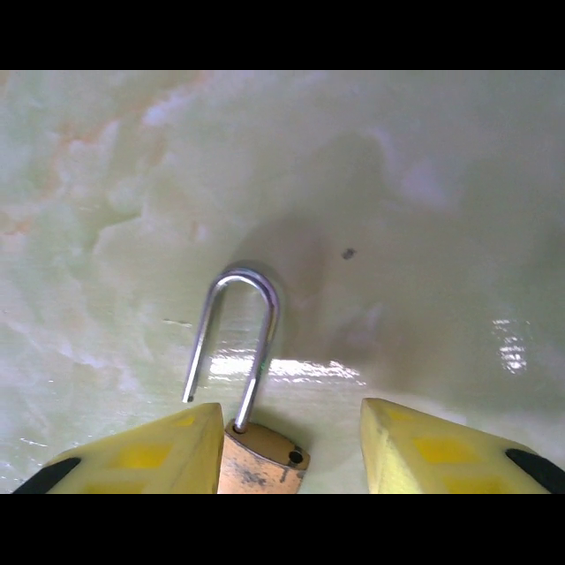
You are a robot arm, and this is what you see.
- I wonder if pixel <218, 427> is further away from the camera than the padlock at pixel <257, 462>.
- No
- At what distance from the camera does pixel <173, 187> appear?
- About 10.4 cm
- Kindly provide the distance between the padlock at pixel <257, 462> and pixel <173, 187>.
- About 9.0 cm
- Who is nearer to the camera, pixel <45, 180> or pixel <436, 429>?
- Pixel <436, 429>
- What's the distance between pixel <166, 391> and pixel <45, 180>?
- About 8.6 cm
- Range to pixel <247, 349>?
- About 11.3 cm
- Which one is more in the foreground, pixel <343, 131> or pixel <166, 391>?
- Pixel <343, 131>
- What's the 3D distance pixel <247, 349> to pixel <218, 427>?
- About 3.1 cm
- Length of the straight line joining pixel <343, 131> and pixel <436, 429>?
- About 7.3 cm
